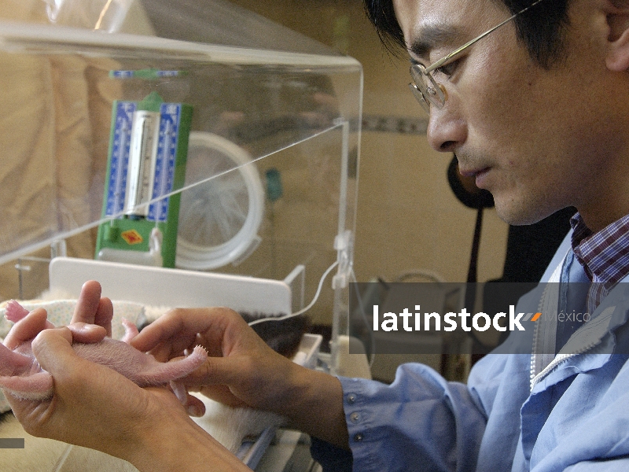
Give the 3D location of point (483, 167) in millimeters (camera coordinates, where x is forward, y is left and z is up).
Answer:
(728, -226, 92)

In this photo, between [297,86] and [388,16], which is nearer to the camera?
[388,16]

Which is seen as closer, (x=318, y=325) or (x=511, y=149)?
(x=511, y=149)

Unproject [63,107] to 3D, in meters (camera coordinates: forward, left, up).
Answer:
(0.84, 0.39, 0.20)

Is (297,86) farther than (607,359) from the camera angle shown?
Yes

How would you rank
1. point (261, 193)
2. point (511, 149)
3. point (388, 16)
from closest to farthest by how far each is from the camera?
point (511, 149) → point (388, 16) → point (261, 193)

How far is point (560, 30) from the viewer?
2.00 feet

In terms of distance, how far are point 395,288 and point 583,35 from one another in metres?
2.02

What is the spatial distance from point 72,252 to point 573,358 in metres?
0.86

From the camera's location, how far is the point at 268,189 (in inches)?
48.5

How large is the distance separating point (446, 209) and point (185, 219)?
1694mm

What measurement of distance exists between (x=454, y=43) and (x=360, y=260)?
2034mm

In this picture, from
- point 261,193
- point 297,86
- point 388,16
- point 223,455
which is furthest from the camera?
point 261,193

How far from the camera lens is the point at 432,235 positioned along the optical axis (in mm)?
2645

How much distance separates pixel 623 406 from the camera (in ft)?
1.79

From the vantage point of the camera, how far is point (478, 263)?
261 cm

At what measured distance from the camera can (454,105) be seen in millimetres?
720

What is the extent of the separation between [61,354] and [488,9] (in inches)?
23.5

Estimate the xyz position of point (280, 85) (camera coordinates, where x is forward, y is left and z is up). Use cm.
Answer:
(100, 6, 27)

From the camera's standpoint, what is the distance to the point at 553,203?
72 cm

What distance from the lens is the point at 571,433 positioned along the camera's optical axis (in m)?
0.62

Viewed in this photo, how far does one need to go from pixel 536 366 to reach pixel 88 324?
66 cm

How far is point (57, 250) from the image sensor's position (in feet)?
3.22
